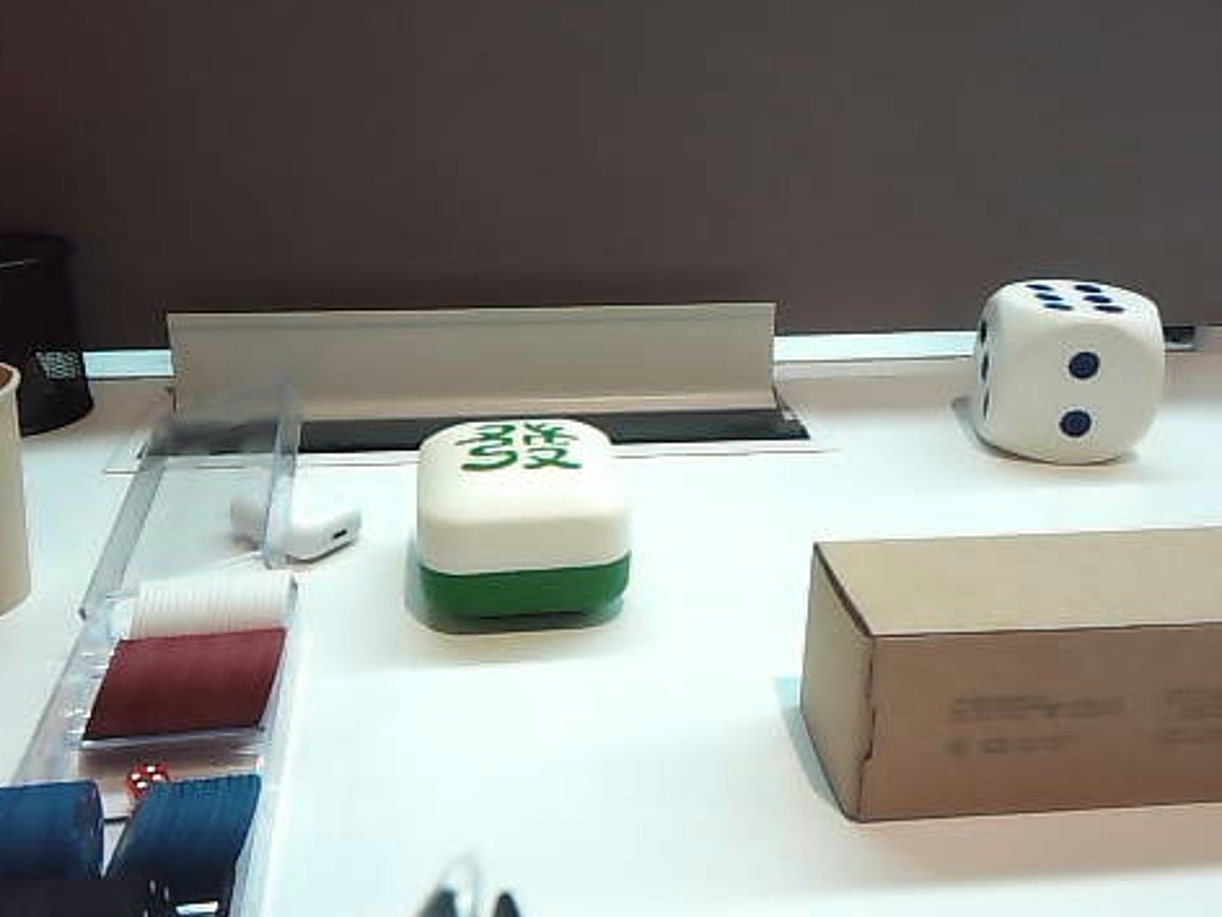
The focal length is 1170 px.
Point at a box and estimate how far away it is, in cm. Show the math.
Pixel: (1202, 661)
Endpoints: (1092, 535), (1102, 804)
Span in the image = sqrt((1102 - 1092)**2 + (804 - 535)**2) = 269 px
Physical span ~ 8.8 cm
Distance = focal length * physical span / span in the image = 1170 * 8.8 / 269 = 38.3 cm
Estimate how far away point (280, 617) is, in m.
0.411
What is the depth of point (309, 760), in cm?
39.5
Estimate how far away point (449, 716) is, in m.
0.419
